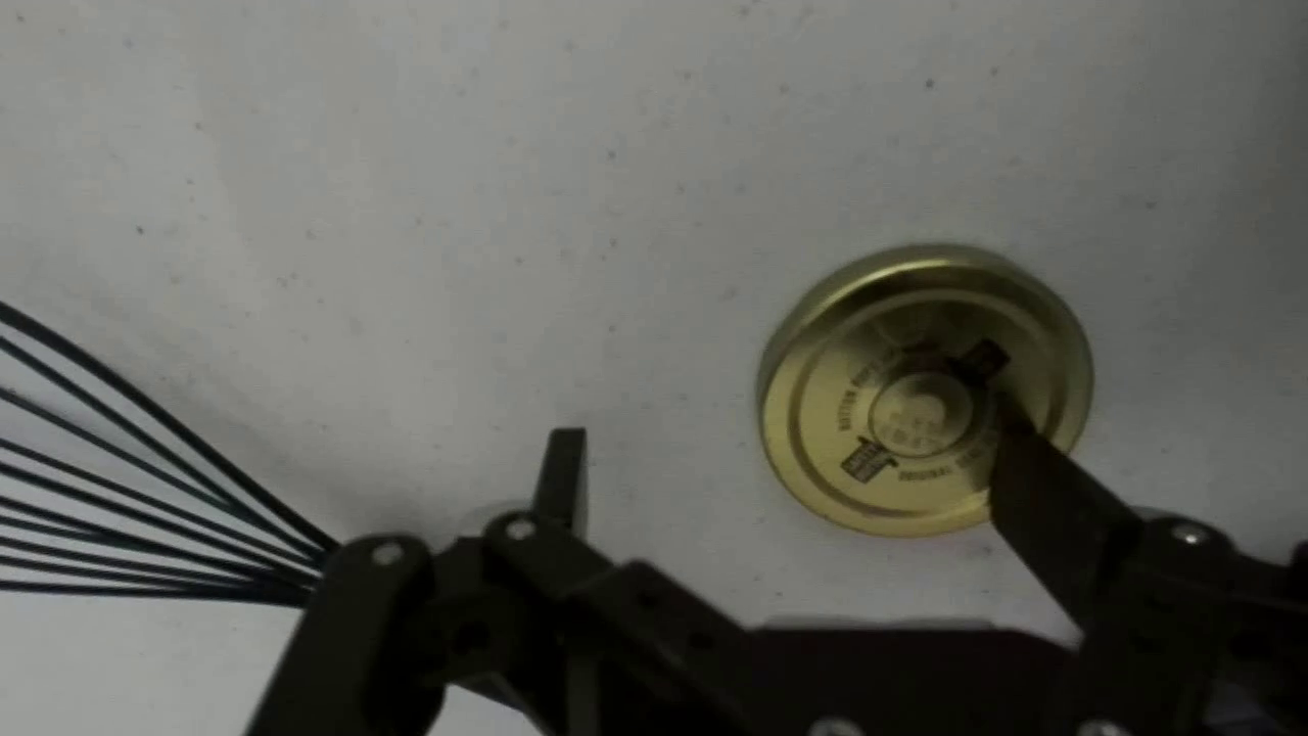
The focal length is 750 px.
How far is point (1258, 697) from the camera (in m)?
0.114
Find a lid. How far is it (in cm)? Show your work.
Location: (928, 328)
Edges: (793, 494), (1039, 284)
Apparent span = sqrt((1039 - 793)**2 + (494 - 284)**2) = 323 px
Real span ~ 6.5 cm
Distance from the camera = focal length * real span / apparent span = 750 * 6.5 / 323 = 15.1 cm
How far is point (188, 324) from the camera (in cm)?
16.1
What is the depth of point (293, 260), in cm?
15.3
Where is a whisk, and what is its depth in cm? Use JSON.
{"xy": [138, 519], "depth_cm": 18.3}
